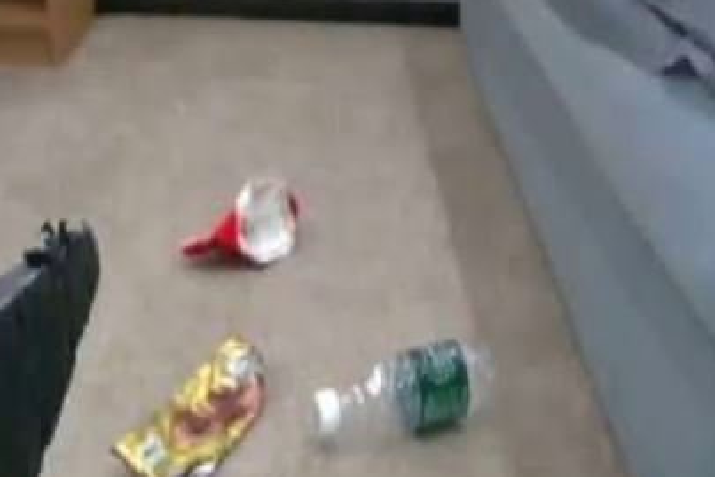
need width of the green label
A: 124 mm B: 70 mm
Answer: B
